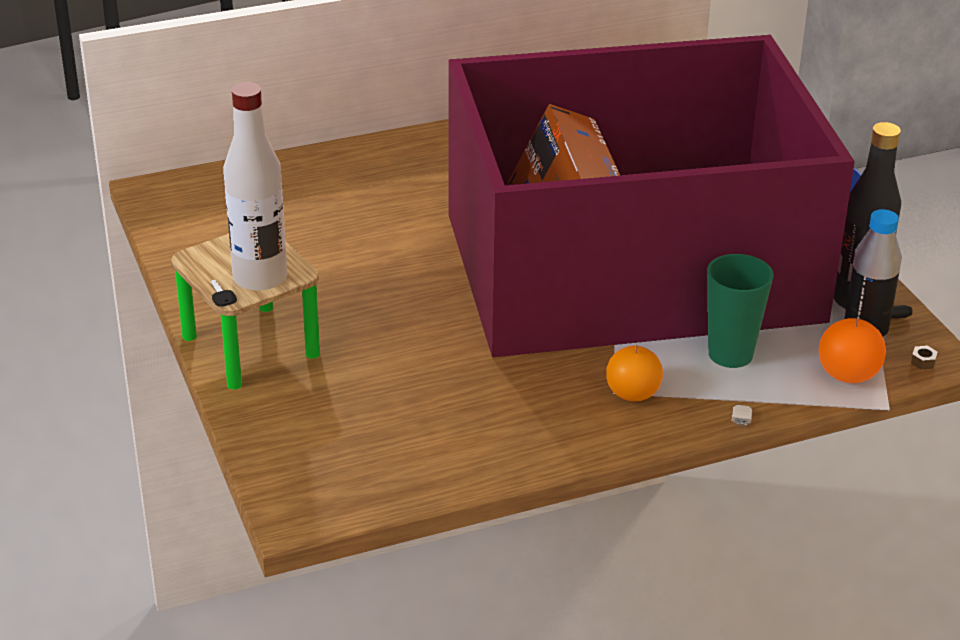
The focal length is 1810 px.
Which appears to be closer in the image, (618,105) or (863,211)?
(863,211)

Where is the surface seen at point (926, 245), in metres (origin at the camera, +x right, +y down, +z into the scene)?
(0.898, -0.150, 3.648)

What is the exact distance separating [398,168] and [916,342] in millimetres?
712

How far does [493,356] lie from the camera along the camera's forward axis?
2.052 metres

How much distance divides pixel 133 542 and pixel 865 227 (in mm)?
1403

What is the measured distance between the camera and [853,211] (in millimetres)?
2063

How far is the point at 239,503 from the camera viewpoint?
1.861m

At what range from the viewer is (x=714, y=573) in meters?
2.888

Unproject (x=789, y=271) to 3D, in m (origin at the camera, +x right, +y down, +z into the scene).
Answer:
(0.351, -0.055, 2.056)

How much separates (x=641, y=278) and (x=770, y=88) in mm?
340

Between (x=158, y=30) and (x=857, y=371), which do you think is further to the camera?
(x=158, y=30)

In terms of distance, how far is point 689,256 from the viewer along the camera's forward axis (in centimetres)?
201.8

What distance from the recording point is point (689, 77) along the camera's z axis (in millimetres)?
2219

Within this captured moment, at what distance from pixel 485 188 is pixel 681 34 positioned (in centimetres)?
68.1

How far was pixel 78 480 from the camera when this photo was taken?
3.050m

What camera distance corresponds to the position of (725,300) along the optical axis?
6.498ft

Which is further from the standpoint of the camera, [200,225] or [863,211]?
[200,225]

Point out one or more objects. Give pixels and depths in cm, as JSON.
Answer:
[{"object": "nut", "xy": [924, 357], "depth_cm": 204.1}, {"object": "bottle", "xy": [254, 197], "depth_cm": 189.5}]
